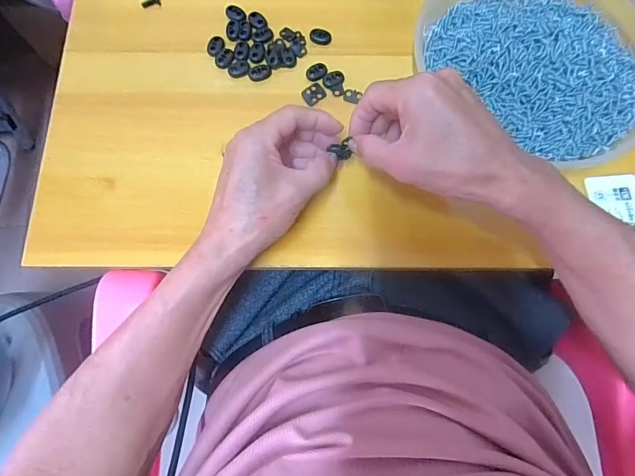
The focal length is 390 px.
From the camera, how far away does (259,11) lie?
396 millimetres

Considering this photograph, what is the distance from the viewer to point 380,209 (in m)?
0.347

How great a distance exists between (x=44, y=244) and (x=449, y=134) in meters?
0.339

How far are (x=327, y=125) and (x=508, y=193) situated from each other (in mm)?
144

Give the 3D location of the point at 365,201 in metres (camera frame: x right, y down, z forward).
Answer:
(0.043, -0.033, 0.349)

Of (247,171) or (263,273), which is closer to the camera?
(247,171)

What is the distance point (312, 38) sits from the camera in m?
0.394

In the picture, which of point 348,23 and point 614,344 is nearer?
point 614,344

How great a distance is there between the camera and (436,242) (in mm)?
350

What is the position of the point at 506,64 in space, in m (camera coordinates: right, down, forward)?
(0.172, -0.158, 0.352)

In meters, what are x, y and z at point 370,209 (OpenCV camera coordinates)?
(0.048, -0.026, 0.347)

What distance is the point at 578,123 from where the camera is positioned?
344 millimetres

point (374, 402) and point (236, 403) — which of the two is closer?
point (374, 402)

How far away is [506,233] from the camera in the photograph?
0.346 metres

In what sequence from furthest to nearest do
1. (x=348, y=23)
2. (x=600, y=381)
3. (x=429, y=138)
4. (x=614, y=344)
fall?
(x=348, y=23), (x=600, y=381), (x=614, y=344), (x=429, y=138)

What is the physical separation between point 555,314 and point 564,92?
0.649ft

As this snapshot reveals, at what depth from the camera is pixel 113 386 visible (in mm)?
256

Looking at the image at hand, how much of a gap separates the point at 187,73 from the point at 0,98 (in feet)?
2.329

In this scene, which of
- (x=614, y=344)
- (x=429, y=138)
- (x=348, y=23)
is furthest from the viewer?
(x=348, y=23)

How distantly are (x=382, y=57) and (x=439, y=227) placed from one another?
0.180 meters

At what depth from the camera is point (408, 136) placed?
26.5 centimetres

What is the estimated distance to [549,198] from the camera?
0.249 metres

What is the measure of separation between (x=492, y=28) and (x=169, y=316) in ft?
1.241
